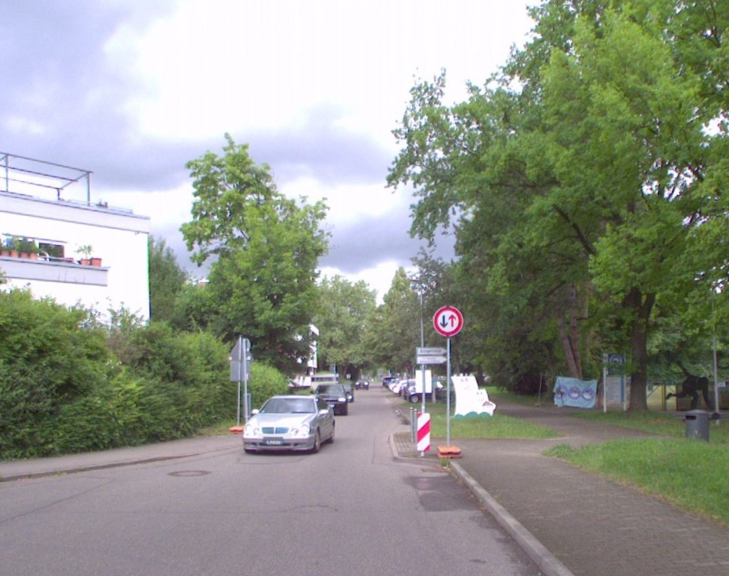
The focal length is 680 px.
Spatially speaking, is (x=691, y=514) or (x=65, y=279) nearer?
(x=691, y=514)

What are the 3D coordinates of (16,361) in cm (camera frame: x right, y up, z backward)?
(-696, -150, -1348)

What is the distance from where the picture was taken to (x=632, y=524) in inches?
248

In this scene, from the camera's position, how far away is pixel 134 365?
17906 mm

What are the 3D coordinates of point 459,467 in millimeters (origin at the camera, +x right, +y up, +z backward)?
(1606, -3015, -11105)

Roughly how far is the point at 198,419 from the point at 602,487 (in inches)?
549

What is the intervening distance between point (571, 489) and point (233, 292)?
3059cm

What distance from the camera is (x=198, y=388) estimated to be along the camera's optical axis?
19.8 metres

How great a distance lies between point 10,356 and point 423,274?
2015 cm

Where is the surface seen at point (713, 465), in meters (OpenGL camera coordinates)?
(4.42, -2.23, -8.29)

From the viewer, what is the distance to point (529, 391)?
58.0 metres

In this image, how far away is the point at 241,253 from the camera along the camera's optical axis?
36200 millimetres

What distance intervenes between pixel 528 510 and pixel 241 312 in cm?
2965

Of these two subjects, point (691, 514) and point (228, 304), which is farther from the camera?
point (228, 304)

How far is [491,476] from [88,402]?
969cm

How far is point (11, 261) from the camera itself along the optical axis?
2178 cm

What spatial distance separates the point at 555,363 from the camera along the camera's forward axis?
44418 millimetres

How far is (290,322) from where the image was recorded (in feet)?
117

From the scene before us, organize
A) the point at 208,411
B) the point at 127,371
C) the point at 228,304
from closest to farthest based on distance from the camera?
1. the point at 127,371
2. the point at 208,411
3. the point at 228,304

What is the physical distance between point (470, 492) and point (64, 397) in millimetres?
10061

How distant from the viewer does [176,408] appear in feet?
58.7

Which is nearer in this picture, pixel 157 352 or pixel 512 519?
pixel 512 519

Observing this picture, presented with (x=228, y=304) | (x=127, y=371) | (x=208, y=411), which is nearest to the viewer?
(x=127, y=371)
